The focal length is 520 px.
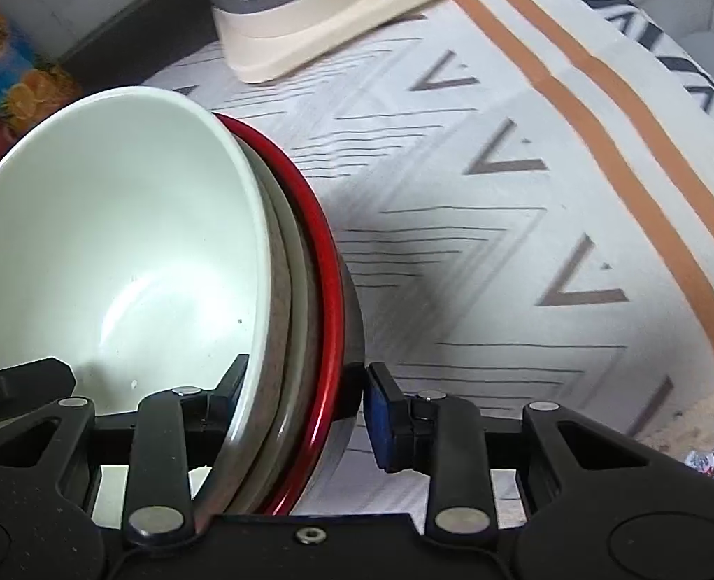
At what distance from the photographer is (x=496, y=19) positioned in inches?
12.27

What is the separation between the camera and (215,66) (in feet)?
1.270

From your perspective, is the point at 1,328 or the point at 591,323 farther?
the point at 591,323

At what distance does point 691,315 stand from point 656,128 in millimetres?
104

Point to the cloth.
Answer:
(540,202)

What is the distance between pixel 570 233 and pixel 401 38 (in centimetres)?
18.5

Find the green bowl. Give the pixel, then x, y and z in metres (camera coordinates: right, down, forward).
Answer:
(114,259), at (-0.089, -0.010, 0.178)

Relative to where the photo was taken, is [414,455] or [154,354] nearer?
[414,455]

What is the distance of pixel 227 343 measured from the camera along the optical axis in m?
0.166

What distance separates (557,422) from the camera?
0.277 feet

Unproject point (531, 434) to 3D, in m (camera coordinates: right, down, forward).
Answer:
(0.031, 0.025, 0.085)

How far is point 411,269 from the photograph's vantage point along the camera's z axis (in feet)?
0.863

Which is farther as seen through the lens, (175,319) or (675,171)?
(675,171)

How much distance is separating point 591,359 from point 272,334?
171 mm

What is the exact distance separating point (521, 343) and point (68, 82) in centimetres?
45.6

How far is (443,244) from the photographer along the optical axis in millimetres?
262

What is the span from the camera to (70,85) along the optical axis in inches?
16.46

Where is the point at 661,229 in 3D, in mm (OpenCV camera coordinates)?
(151, -26, 224)

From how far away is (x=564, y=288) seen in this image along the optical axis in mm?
233
